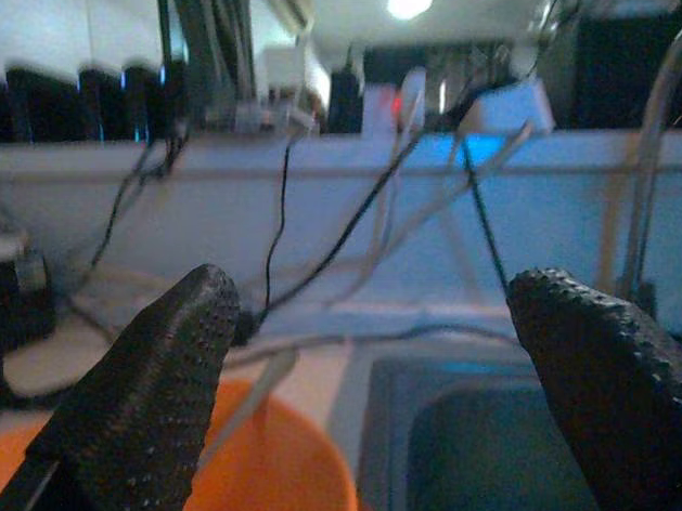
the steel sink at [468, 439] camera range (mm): 411
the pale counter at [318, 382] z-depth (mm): 429
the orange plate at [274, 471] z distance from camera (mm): 238
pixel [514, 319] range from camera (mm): 103
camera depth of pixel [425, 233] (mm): 496
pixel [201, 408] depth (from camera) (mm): 77
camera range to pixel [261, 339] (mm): 523
